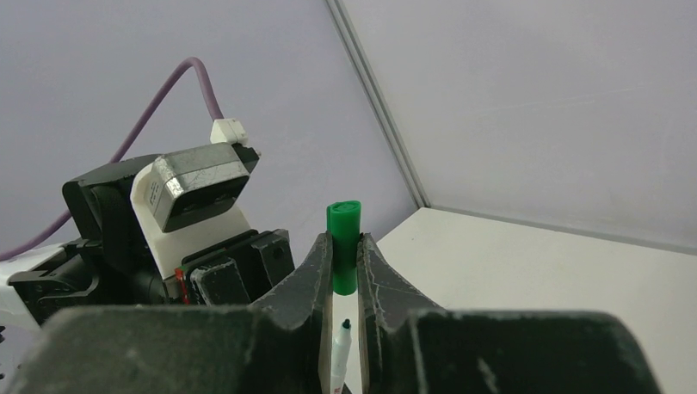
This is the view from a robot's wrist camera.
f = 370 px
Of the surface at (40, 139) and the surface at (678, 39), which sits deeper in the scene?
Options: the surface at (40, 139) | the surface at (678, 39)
the surface at (40, 139)

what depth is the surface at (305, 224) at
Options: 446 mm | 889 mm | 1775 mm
889 mm

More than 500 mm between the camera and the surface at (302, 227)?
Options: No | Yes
Yes

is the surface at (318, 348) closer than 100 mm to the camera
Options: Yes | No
Yes

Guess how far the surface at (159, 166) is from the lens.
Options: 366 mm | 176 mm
176 mm

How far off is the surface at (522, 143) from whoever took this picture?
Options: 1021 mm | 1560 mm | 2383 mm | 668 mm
668 mm

